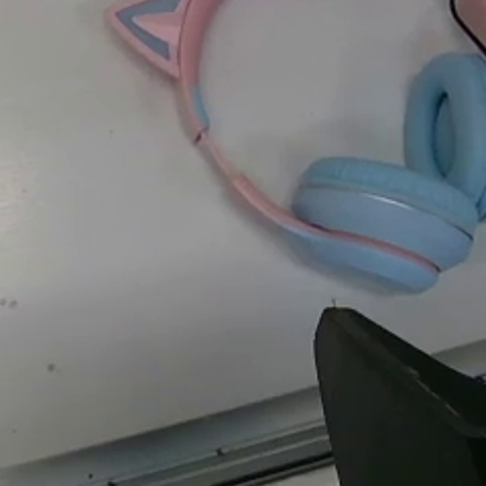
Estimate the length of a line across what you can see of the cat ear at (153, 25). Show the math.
Real size ≈ 3.8 cm
Edge pixels: (105, 17), (180, 30)
Apparent size = √((180 - 105)² + (30 - 17)²) = 76 px
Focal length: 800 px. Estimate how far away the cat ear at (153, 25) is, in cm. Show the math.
Distance = focal length · real size / apparent size = 800 · 3.8 / 76 = 40.0 cm
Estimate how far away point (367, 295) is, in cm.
44.6
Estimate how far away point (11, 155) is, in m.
0.419
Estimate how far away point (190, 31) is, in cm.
41.0
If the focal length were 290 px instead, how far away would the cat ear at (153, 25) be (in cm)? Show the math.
Distance = focal length · real size / apparent size = 290 · 3.8 / 76 = 14.5 cm
